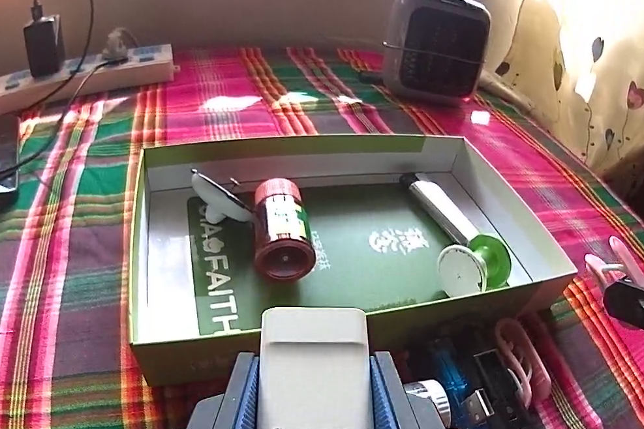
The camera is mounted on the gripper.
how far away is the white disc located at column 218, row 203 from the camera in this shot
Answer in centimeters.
I'd say 22.1 cm.
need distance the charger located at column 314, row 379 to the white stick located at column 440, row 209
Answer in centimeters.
They're about 19.1 cm apart.
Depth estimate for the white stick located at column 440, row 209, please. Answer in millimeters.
Roughly 264 mm.
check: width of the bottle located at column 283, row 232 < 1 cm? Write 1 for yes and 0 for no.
0
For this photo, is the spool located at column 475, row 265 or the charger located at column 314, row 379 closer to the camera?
Going with the charger.
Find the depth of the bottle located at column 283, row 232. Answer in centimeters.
19.7 cm, roughly.
